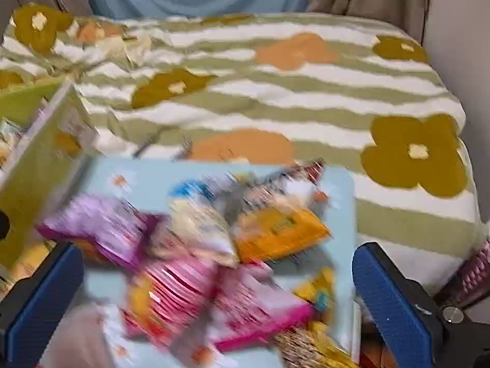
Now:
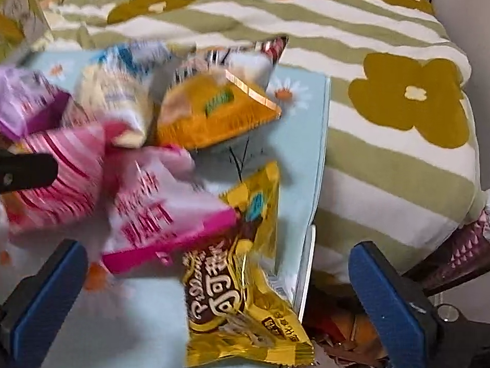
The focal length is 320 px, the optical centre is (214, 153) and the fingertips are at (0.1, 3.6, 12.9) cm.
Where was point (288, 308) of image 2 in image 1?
[347, 356]
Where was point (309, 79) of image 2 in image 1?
[337, 178]
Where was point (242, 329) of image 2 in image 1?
out of view
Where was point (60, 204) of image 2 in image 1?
[186, 316]
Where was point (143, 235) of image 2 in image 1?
[247, 326]
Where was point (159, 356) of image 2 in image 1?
out of view
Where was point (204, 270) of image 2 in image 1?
[294, 343]
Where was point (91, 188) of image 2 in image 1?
[203, 299]
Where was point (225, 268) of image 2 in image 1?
[309, 341]
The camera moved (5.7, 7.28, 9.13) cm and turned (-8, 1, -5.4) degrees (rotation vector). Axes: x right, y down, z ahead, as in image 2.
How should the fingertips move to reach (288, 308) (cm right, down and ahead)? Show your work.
In image 1: (347, 356)
Lens distortion: too large to triangulate
Depth ≈ 15.2 cm
Right of the camera ≈ 3.9 cm
Down from the camera ≈ 8.2 cm
Offset = (right, down, depth) - fingertips = (3.9, 8.2, 15.2) - (0.1, 3.6, 12.9) = (3.8, 4.6, 2.3) cm
If I closed now, would that point be between the fingertips? no
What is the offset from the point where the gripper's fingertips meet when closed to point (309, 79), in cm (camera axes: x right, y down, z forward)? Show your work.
In image 1: (337, 178)
Lens distortion: too large to triangulate
Depth ≈ 33.0 cm
Right of the camera ≈ 10.3 cm
Down from the camera ≈ -8.0 cm
Offset = (right, down, depth) - fingertips = (10.3, -8.0, 33.0) - (0.1, 3.6, 12.9) = (10.2, -11.6, 20.1) cm
If I closed now, would that point be between the fingertips? no
